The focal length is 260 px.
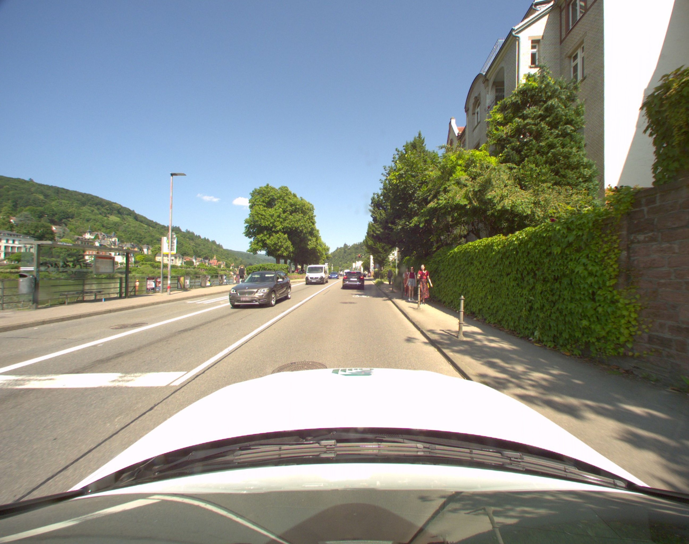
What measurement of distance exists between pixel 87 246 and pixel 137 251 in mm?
2390

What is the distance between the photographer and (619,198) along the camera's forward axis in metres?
3.62

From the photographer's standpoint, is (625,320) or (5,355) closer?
(625,320)

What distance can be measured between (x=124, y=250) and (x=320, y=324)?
11.4 metres

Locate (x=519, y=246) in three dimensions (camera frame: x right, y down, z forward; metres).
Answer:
(3.78, -0.52, 5.72)

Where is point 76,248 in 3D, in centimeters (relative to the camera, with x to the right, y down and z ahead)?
(-1187, -95, 1120)

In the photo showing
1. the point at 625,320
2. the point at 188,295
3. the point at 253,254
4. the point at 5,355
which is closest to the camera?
the point at 625,320

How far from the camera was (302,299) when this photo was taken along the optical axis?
13.0 m

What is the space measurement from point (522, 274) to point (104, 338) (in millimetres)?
9640

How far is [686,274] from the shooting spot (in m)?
3.00

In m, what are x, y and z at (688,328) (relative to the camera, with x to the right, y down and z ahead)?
(3.90, 0.66, 2.97)

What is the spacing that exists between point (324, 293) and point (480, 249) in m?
10.3

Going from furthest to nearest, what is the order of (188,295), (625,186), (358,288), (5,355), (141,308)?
(358,288), (188,295), (141,308), (5,355), (625,186)

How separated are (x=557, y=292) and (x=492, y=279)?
220cm

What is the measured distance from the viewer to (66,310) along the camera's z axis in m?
9.10

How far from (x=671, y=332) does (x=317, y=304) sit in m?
9.75

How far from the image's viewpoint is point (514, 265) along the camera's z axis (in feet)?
19.3

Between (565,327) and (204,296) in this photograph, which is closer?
(565,327)

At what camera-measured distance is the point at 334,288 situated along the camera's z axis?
20.3 m

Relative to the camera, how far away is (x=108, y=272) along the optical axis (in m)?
12.7

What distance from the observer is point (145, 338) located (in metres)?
5.88

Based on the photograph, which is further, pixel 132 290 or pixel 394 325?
pixel 132 290

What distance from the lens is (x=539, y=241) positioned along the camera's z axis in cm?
518
